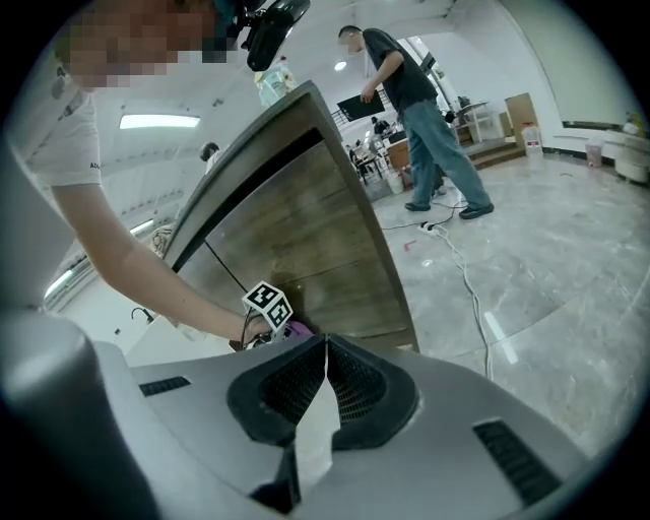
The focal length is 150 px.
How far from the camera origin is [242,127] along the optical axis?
7.658 ft

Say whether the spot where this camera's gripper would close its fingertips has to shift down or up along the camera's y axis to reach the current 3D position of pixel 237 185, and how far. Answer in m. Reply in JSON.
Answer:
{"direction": "up", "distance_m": 0.189}

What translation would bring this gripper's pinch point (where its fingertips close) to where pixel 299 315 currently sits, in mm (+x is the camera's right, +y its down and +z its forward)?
(-68, 104, 302)

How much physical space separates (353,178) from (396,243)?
1050 mm

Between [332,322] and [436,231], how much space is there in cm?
101.8

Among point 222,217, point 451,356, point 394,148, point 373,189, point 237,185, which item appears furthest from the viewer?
point 373,189

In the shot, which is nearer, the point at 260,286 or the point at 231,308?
the point at 260,286

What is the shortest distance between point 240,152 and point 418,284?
853mm

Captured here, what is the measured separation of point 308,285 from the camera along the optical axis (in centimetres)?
34.2

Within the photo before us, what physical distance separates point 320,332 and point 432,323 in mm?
449

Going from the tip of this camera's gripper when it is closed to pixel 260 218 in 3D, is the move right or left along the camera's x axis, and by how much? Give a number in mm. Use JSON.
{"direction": "left", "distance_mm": 119}

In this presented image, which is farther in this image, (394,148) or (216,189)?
(394,148)

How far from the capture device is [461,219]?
0.909 metres

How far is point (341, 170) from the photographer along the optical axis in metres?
0.209

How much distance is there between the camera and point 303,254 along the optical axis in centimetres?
30.1

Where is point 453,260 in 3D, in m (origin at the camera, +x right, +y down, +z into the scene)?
(0.687, 0.010, 0.691)

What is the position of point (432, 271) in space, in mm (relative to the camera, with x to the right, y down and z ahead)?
(564, 69, 723)

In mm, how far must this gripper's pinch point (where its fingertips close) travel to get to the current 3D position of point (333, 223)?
188

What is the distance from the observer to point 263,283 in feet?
1.070

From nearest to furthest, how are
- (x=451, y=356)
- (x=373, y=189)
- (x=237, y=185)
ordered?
1. (x=237, y=185)
2. (x=451, y=356)
3. (x=373, y=189)

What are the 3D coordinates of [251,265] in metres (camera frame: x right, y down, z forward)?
(-0.179, 0.017, 0.347)

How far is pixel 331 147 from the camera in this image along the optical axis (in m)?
0.194

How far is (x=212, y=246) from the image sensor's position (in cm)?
34.3

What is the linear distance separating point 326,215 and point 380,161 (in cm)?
333.2

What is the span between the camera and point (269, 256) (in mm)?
321

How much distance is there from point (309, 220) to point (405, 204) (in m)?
1.666
